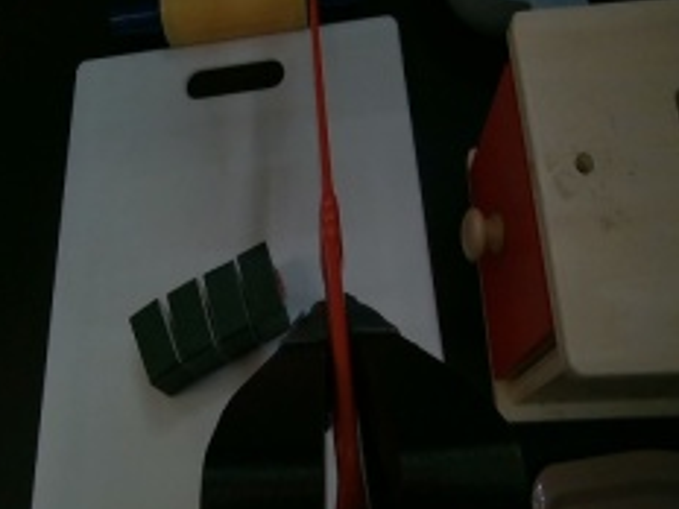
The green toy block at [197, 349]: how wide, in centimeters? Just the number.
2.1

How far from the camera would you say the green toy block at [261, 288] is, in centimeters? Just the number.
28.6

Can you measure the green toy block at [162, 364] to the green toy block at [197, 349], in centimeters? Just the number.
2.2

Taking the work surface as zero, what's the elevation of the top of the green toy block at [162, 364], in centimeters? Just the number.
3.5

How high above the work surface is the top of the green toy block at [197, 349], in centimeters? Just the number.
3.5

